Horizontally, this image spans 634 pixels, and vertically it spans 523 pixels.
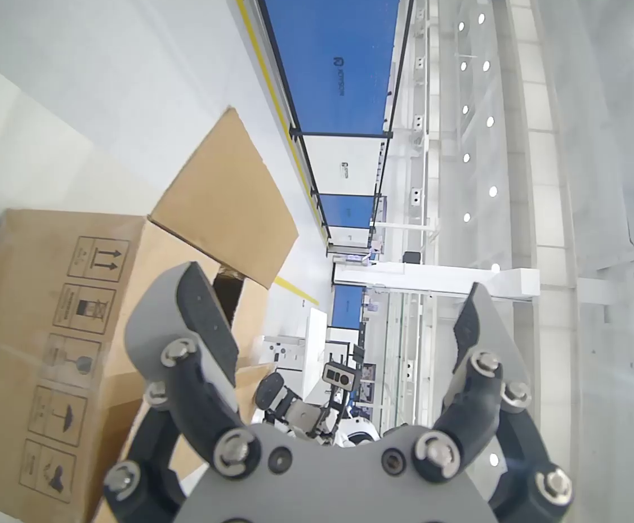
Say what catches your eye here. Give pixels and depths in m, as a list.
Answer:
- box [53,323]: 0.201 m

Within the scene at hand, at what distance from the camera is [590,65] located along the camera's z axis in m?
3.455

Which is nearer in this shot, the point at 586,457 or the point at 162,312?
the point at 162,312

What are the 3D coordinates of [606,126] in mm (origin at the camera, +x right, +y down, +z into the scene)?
(4091, -1940, 3284)

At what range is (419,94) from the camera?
6.457 m

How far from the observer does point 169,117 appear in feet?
4.312

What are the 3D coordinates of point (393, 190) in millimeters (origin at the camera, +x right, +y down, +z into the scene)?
(1843, -1714, 6456)

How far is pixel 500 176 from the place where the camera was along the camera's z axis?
197.83 inches

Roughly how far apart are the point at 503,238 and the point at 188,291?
5953 mm

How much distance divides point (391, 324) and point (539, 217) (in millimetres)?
4126

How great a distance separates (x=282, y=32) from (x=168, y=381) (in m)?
2.661

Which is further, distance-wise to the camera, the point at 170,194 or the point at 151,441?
the point at 170,194

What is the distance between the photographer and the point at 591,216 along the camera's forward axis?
3.565 meters

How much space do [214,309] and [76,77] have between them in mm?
1231

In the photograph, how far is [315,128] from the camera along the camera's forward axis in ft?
9.829

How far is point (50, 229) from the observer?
0.225 m

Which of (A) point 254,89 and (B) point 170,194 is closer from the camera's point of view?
(B) point 170,194

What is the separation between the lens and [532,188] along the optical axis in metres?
4.113
